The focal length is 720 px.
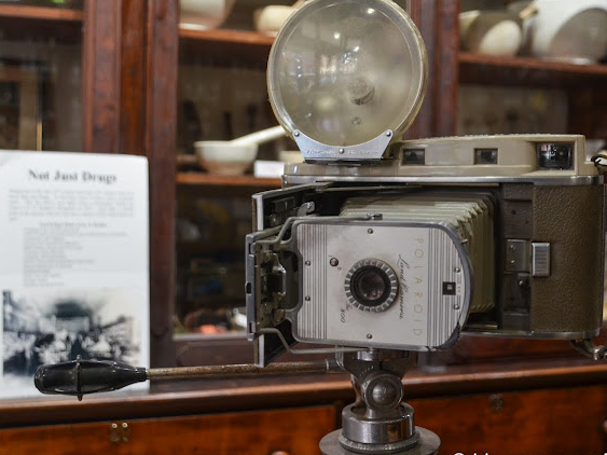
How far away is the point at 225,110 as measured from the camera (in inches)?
57.0

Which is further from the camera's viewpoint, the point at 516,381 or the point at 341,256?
the point at 516,381

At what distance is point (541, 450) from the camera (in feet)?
4.75

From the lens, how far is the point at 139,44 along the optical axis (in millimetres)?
1301

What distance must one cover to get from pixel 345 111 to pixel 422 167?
10cm

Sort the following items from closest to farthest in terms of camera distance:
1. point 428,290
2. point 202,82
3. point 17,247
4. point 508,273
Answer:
1. point 428,290
2. point 508,273
3. point 17,247
4. point 202,82

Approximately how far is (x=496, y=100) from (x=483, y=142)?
94 cm

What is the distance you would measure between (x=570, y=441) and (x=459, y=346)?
0.92 feet

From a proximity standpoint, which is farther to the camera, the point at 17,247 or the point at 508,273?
the point at 17,247

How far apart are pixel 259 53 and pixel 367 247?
88cm

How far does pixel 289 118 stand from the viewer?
76 cm

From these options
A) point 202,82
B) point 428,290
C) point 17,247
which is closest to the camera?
point 428,290

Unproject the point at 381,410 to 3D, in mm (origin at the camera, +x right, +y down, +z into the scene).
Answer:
(71, 167, 668)

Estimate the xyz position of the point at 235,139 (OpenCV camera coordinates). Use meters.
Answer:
(-0.14, -0.18, 1.46)

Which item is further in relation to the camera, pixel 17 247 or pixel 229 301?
pixel 229 301

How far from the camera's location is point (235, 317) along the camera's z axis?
4.81 feet

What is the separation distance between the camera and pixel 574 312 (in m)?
0.78

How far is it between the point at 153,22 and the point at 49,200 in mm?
377

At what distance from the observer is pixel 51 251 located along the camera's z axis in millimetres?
1195

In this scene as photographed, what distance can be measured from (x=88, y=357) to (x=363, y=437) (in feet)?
2.25

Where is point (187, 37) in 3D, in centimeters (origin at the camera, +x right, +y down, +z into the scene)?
(-22, -36, 134)

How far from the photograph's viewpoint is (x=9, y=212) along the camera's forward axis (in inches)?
46.2

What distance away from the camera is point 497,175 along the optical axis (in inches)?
29.9
